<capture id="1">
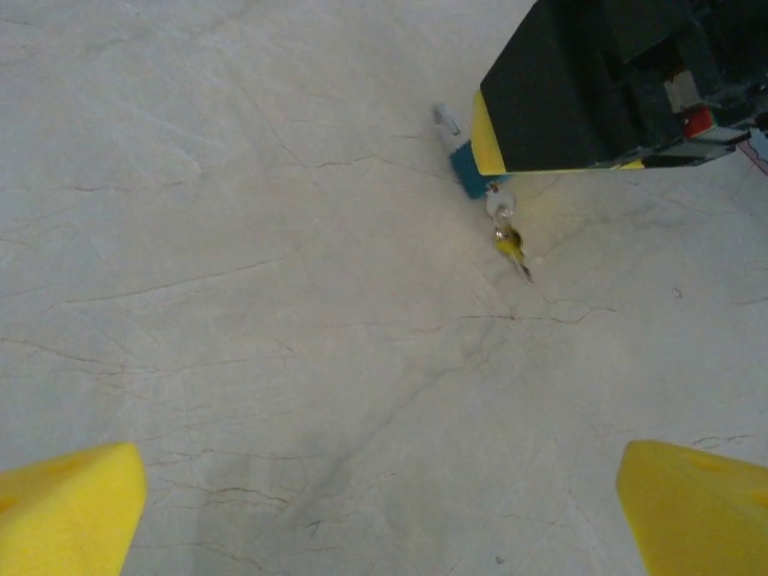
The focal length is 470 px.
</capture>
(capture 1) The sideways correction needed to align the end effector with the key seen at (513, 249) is six centimetres right.
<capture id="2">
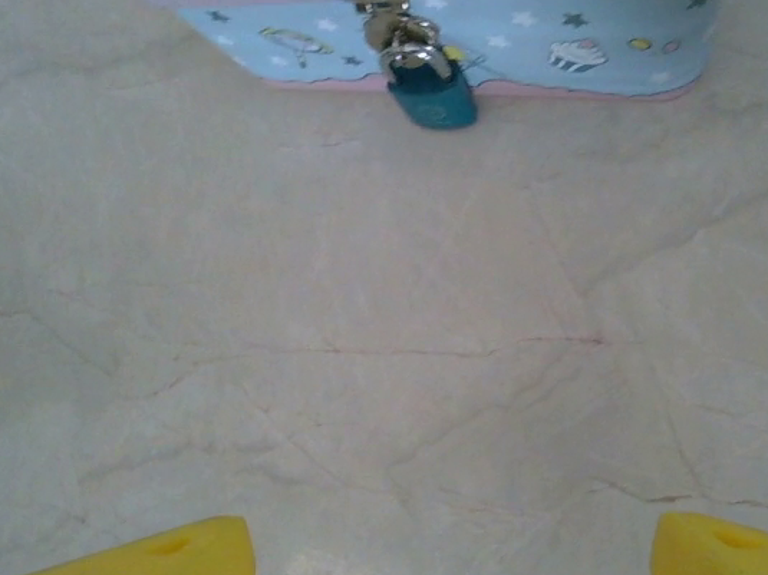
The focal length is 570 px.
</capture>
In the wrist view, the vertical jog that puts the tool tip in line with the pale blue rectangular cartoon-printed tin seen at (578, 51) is seven centimetres up.
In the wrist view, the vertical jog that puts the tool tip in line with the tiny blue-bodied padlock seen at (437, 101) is six centimetres up.
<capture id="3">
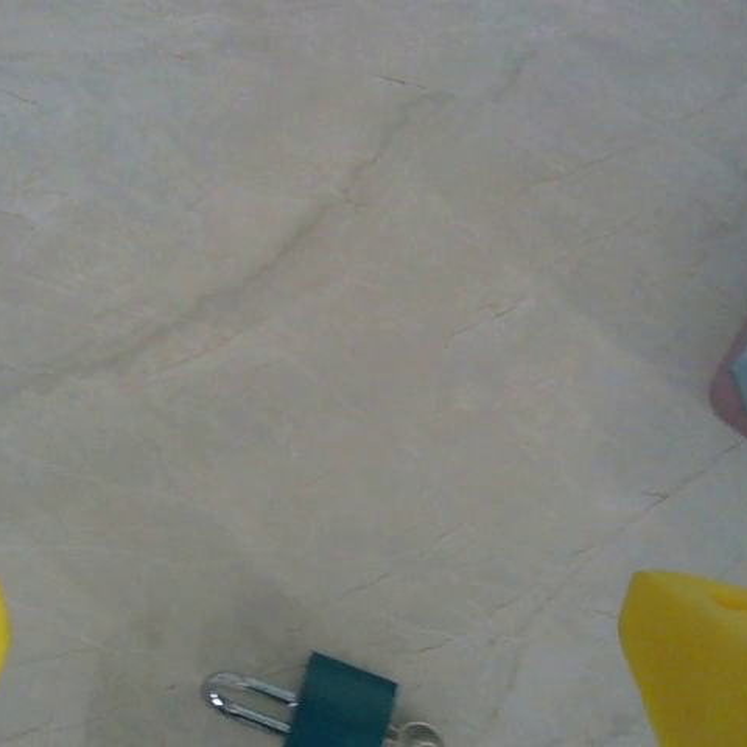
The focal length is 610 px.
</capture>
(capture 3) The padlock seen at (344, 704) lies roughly eight centimetres from the fingertips.
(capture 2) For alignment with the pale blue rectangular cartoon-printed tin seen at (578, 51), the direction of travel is right.
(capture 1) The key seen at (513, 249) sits twenty-two centimetres from the camera.
